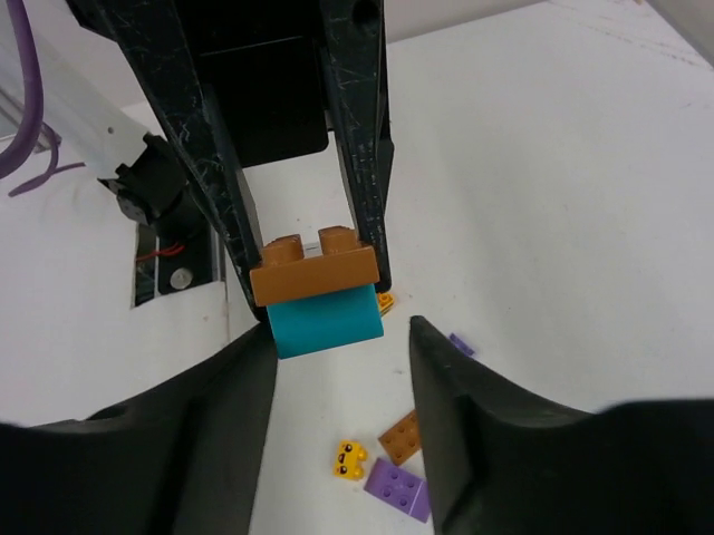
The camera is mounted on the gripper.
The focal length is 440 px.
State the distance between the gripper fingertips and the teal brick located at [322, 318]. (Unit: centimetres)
2.7
